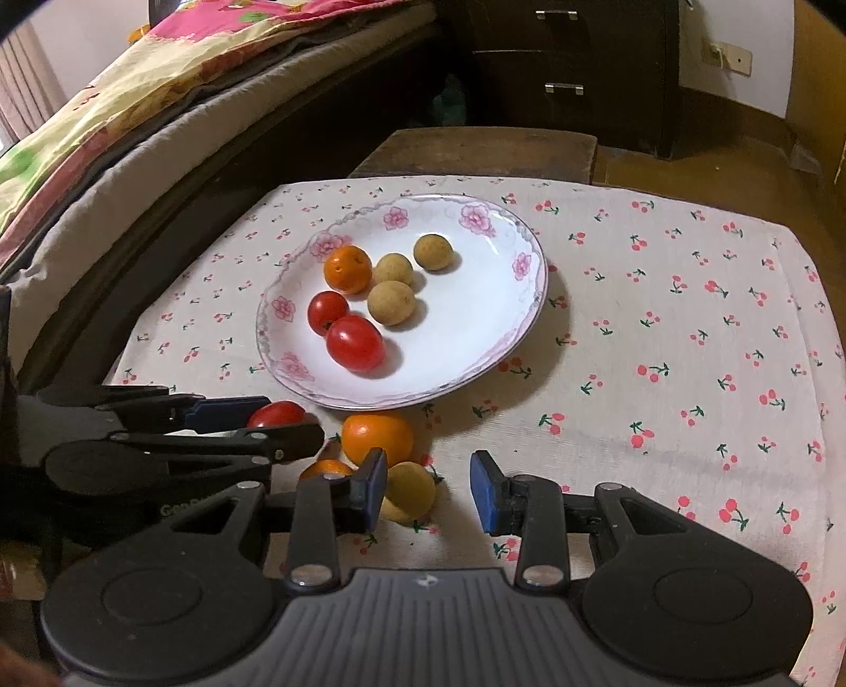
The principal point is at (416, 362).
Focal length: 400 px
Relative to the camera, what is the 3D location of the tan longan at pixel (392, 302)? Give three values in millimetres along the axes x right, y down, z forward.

(-21, -39, 234)

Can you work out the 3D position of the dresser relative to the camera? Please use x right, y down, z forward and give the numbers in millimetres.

(388, -689, 648)

